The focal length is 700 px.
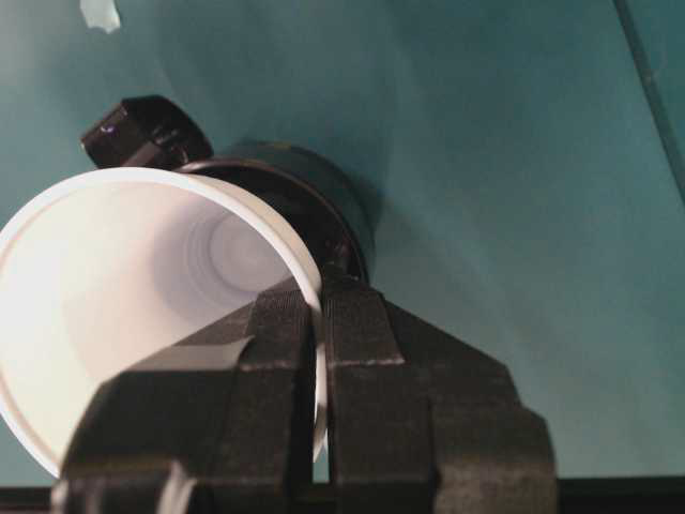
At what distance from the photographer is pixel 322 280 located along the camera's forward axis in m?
0.14

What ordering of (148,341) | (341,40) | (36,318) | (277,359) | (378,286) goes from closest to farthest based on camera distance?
(277,359) < (36,318) < (148,341) < (341,40) < (378,286)

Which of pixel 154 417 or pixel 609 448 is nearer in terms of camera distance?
pixel 154 417

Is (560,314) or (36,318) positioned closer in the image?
(36,318)

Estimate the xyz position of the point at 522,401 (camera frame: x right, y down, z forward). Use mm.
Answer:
(70, 51, 263)

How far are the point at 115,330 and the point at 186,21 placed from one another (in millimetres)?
119

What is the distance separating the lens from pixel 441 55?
0.756 feet

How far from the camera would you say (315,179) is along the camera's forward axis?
19.3 centimetres

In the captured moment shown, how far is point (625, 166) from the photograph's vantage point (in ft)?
0.77

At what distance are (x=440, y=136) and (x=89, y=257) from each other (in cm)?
12.9

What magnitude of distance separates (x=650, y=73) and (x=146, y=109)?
0.16m

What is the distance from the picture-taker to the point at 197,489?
0.254 ft

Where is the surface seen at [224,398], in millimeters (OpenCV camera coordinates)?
(-14, 16, 84)

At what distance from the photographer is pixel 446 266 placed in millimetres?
251

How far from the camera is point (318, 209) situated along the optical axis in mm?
187

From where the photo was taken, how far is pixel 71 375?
0.16m

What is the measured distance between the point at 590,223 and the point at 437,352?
16.6cm

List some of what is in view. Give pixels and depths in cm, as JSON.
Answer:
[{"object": "paper cup", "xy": [130, 311], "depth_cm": 17.2}]
